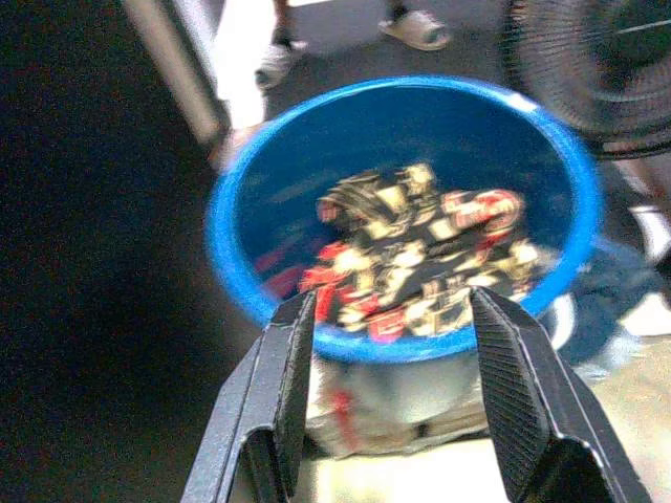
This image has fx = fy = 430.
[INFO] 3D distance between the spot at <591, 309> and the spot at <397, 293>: 44.2 cm
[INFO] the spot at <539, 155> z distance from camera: 39.5 cm
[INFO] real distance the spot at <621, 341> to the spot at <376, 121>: 59.8 cm
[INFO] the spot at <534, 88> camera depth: 58.3 cm
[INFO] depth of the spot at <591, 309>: 72.3 cm
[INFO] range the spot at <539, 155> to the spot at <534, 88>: 24.6 cm
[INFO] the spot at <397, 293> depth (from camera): 47.6 cm
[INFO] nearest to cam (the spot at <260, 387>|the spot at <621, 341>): the spot at <260, 387>
